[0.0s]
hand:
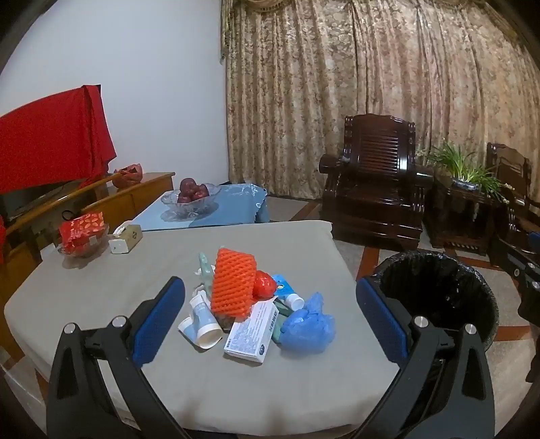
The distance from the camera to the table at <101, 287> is 41.0 centimetres.
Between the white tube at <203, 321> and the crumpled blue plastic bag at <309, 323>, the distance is 16.7 centimetres.
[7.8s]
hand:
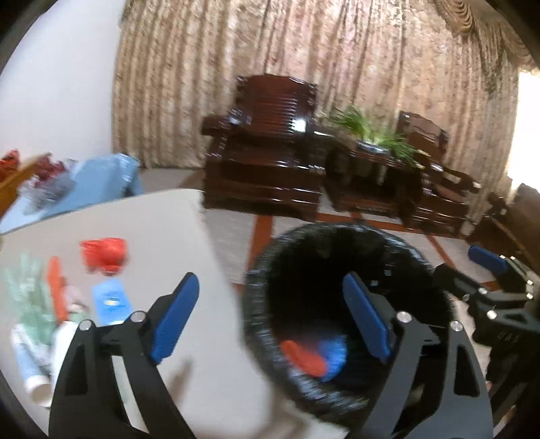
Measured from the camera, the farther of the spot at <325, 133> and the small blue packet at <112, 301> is the spot at <325, 133>.
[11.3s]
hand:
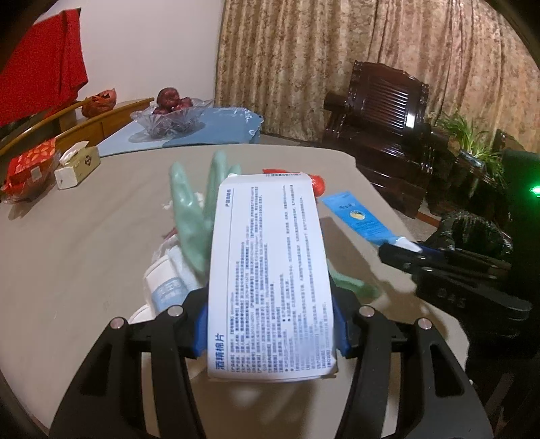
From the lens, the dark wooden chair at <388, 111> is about 137.2 centimetres away.
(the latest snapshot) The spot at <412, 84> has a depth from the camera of 116.1 centimetres.
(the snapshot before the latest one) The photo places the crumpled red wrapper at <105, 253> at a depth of 24.5 centimetres.
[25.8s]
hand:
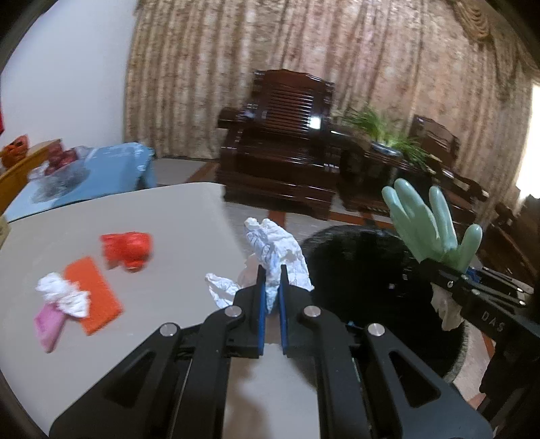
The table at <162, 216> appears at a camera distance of 37.5 centimetres.
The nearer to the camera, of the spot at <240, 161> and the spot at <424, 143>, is the spot at <240, 161>.
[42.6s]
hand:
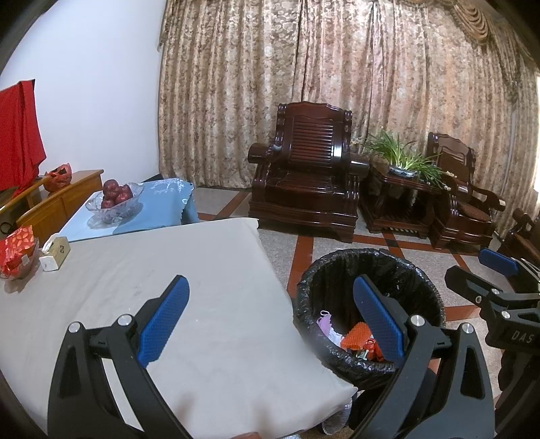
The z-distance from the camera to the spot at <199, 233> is 60.6 centimetres.
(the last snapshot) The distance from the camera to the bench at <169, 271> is 45.3 centimetres.
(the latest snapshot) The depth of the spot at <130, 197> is 67.7 centimetres.
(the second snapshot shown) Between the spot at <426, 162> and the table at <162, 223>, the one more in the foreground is the table at <162, 223>.
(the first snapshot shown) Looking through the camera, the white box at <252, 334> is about 28.1 centimetres away.
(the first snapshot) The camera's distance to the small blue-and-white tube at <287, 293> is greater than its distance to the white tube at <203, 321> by 9.8 centimetres.
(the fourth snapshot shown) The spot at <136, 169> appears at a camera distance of 73.2 centimetres.
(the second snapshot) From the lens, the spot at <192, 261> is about 30.6 centimetres away.
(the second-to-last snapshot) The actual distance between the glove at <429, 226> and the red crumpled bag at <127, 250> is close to 36.6 centimetres.
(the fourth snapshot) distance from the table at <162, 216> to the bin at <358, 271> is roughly 41.0 centimetres
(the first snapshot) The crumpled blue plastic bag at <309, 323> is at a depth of 28.6 centimetres.
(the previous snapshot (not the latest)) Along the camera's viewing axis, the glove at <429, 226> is 14.0 centimetres out.
